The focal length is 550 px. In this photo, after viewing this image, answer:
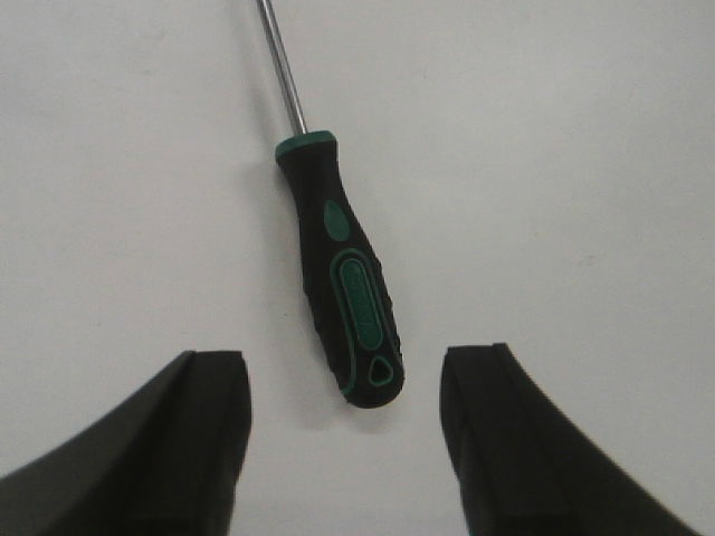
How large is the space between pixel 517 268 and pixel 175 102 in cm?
17.6

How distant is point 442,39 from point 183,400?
0.770ft

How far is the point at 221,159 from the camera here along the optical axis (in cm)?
23.4

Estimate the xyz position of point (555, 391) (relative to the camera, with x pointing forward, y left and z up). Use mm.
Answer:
(271, -104, -72)

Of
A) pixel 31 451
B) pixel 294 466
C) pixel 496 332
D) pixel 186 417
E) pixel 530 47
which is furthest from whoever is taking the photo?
pixel 530 47

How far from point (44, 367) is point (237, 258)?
0.081 m

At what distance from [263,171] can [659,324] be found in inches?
8.80

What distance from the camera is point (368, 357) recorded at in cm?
21.0

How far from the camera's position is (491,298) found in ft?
0.874

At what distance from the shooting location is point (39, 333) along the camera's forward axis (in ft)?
0.676

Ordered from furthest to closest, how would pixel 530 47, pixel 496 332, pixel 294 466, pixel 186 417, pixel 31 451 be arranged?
pixel 530 47, pixel 496 332, pixel 294 466, pixel 31 451, pixel 186 417

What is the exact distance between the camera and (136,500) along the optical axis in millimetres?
73

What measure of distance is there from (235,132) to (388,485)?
16.6cm

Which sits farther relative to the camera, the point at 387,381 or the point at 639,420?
the point at 639,420

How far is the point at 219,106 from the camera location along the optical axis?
0.236 meters

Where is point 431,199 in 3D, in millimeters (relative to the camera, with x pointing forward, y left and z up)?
(262, -42, 22)

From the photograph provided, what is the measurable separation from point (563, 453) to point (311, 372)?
0.164 meters

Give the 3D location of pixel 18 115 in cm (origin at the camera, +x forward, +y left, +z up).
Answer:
(21.2, 12.4, 4.9)

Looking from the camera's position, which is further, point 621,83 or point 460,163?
point 621,83

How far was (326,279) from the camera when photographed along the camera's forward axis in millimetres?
214

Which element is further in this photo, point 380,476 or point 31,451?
point 380,476

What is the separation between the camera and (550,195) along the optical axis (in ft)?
0.929

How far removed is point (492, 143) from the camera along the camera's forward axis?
0.276 meters
